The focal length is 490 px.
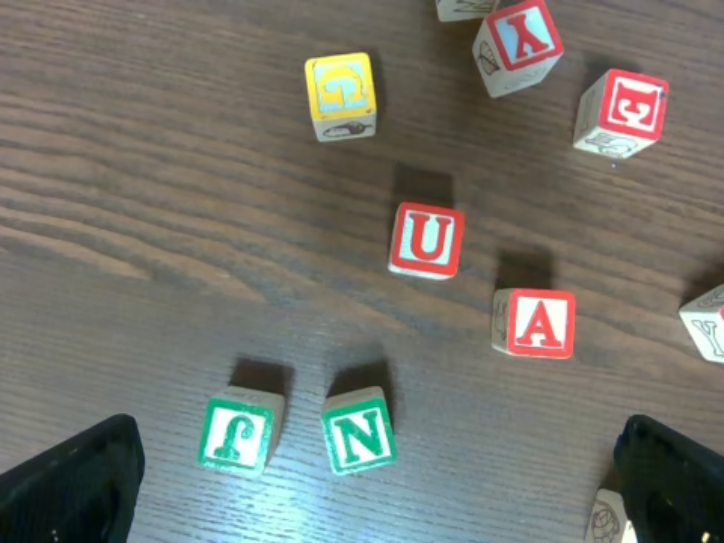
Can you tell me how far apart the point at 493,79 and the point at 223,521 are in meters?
0.258

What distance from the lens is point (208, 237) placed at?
253 mm

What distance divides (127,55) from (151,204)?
0.268 ft

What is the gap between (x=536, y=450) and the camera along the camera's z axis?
244mm

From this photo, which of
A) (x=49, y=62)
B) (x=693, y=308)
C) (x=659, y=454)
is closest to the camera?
(x=659, y=454)

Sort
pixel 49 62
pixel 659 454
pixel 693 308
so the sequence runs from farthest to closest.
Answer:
pixel 49 62
pixel 693 308
pixel 659 454

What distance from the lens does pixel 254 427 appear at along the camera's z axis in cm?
21.6

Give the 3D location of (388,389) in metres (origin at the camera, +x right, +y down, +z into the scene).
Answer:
(0.013, 0.060, 0.247)

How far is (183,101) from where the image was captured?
0.258 meters

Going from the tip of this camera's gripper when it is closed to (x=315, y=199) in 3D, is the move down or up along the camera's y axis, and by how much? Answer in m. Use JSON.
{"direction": "up", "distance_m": 0.071}

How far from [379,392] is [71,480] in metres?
0.165

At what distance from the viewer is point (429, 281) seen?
0.821ft

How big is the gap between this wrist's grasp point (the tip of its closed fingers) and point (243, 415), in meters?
0.136

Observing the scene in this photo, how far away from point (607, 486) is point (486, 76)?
0.218 metres

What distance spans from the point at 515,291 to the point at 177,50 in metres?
0.213

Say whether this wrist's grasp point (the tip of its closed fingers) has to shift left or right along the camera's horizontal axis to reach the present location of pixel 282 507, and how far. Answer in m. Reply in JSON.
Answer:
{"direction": "left", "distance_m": 0.041}

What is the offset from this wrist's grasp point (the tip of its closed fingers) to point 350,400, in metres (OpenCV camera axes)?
(-0.006, 0.025, 0.130)

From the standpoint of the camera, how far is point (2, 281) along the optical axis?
252 mm

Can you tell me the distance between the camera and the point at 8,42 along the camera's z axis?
0.857ft

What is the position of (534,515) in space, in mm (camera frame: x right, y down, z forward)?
(87, 122, 242)

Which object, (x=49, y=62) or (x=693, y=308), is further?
(x=49, y=62)

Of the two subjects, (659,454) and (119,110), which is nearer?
(659,454)

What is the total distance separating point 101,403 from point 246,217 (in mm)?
118

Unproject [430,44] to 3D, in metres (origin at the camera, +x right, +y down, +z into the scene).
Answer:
(0.037, -0.121, 0.260)

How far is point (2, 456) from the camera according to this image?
0.245 meters

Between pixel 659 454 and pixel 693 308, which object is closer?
pixel 659 454

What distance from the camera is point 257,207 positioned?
9.99 inches
